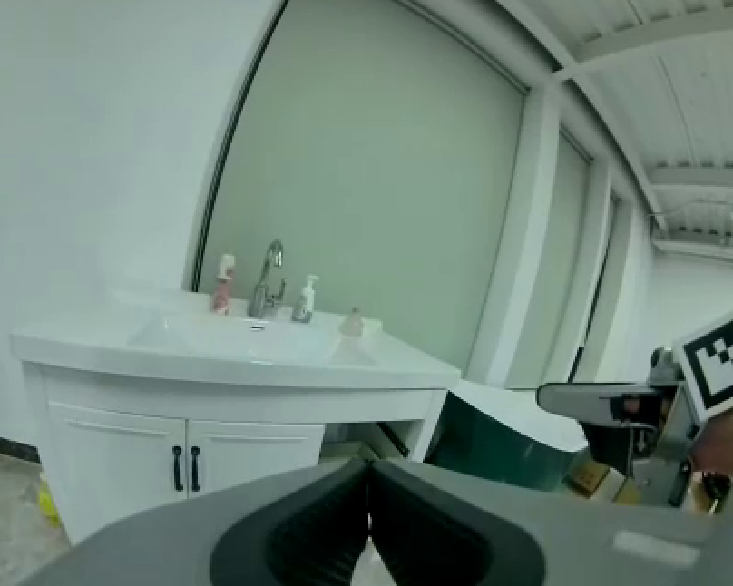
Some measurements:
> The spot at pixel column 303, row 220: how much farther than the spot at pixel column 400, row 425?
roughly 345 millimeters
> If I'm looking through this camera, how far away is the spot at pixel column 309, row 77?
roughly 1057 millimeters
> What is the distance between the camera and the spot at pixel column 458, row 331?
roughly 1603 millimeters
> Of the spot at pixel column 385, row 133 and the spot at pixel column 269, row 525, which lies nearer to the camera?
the spot at pixel column 269, row 525
> what is distance of the spot at pixel column 369, row 323 to the camera
roughly 1132 millimeters
> How far is it from the spot at pixel column 309, row 77 over to the spot at pixel column 369, row 323?
roughly 1120 millimeters
